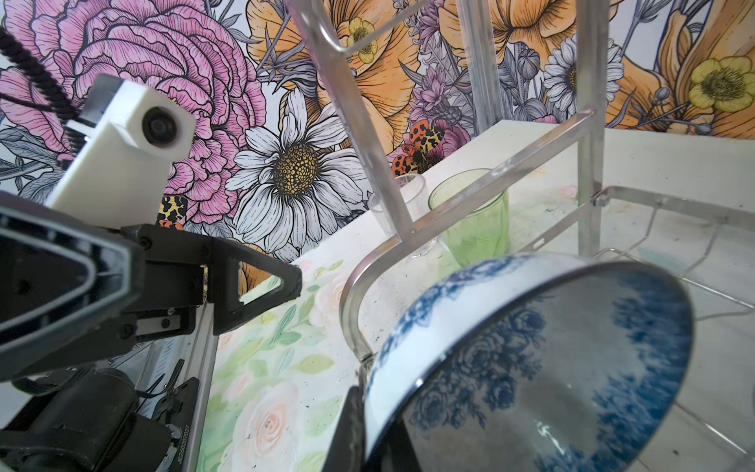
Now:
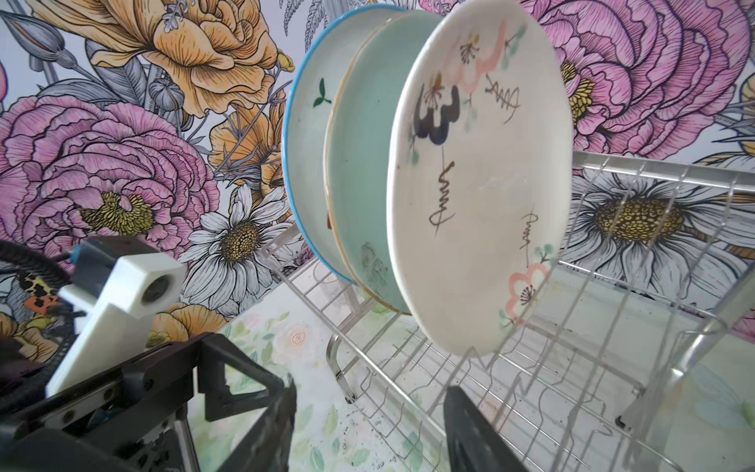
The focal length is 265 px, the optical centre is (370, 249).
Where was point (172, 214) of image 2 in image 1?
[213, 126]
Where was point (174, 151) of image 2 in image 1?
[206, 37]
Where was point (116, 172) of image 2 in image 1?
[145, 66]
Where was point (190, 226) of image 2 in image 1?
[235, 144]
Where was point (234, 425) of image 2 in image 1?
[246, 394]
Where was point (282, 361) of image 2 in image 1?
[320, 323]
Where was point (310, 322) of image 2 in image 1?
hidden
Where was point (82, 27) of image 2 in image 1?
out of view
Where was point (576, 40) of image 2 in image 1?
out of view
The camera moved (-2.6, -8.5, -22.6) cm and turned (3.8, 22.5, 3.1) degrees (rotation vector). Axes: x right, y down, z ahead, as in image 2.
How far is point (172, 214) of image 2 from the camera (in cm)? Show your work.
Same point in image 1: (213, 126)
Lens distortion: small
Without the rotation = (213, 126) rotated by (-3.8, -22.5, -3.1) degrees = (17, 115)
Parallax in x = 17 - 172 = -155 px
Pixels from centre = 17 - 370 = -353 px
Depth = (focal length · move right - pixels from centre · move ahead) / parallax = (265 · (-2.6) - (-353) · (-22.6)) / (-155) = (-689 - 7977.8) / (-155) = -8666.8 / (-155) = 55.9 cm
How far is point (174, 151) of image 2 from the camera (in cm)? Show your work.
Same point in image 1: (206, 37)
Lens distortion: small, but non-square pixels can throw off triangulation
Depth ≈ 52.7 cm
